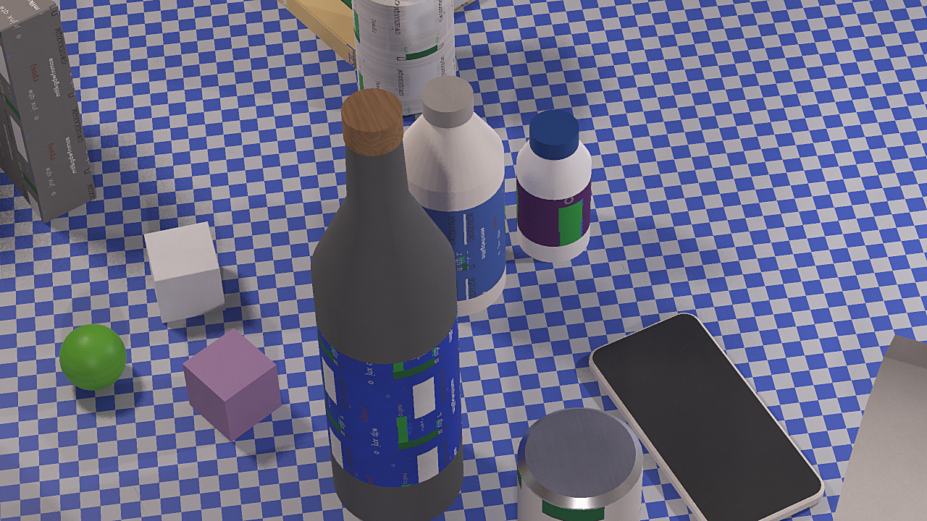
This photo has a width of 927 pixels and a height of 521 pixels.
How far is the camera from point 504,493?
139.3cm

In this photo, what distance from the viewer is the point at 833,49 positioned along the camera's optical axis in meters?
1.63

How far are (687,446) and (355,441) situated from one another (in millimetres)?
204

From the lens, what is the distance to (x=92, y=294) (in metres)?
1.50

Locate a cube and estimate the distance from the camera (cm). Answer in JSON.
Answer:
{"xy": [185, 272], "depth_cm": 145.7}

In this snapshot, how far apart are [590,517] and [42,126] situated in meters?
0.46

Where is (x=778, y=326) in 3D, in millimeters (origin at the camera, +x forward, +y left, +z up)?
(1470, -192, -40)

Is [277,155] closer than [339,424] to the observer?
No

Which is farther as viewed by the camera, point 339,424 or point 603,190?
point 603,190

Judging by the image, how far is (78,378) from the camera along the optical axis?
4.680 feet

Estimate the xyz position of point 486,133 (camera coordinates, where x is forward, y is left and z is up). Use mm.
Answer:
(1404, -13, 74)

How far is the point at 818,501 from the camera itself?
4.534ft

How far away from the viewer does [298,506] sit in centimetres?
139.0

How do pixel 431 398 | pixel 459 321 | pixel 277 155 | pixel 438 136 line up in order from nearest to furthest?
pixel 431 398
pixel 438 136
pixel 459 321
pixel 277 155

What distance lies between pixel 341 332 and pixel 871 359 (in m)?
0.37

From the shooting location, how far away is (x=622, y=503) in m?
1.25

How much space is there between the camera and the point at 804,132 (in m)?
1.58

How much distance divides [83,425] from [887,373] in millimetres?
834
